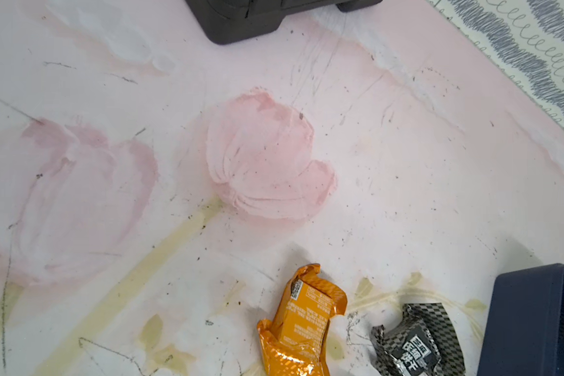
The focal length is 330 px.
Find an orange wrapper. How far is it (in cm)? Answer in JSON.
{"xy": [314, 299], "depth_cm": 22.6}
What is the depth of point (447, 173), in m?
0.35
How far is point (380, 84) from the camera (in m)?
0.34
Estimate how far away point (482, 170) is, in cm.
37.8
